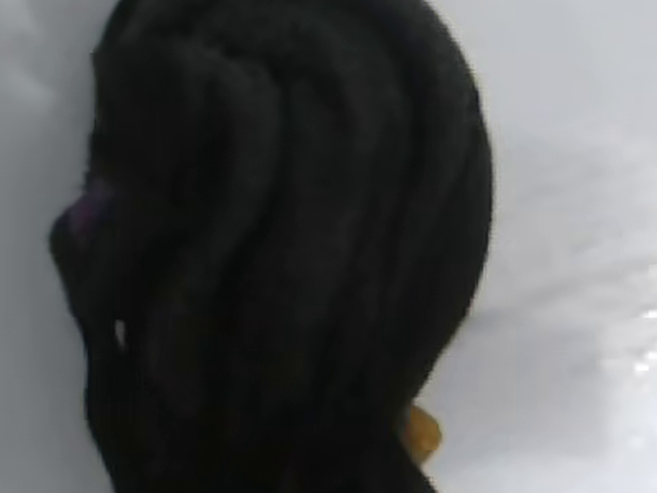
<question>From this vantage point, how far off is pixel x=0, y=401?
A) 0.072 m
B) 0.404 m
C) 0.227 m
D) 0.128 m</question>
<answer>D) 0.128 m</answer>
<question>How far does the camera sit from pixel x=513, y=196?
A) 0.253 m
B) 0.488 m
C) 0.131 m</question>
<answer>C) 0.131 m</answer>
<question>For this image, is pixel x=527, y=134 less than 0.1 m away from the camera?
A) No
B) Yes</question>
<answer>A) No</answer>
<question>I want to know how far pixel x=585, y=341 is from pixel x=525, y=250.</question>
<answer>0.018 m</answer>
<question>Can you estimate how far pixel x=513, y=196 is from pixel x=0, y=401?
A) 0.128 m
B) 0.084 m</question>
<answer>B) 0.084 m</answer>
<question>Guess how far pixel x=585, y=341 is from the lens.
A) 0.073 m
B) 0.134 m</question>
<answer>B) 0.134 m</answer>
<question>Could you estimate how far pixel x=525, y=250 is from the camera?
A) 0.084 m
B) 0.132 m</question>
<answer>B) 0.132 m</answer>
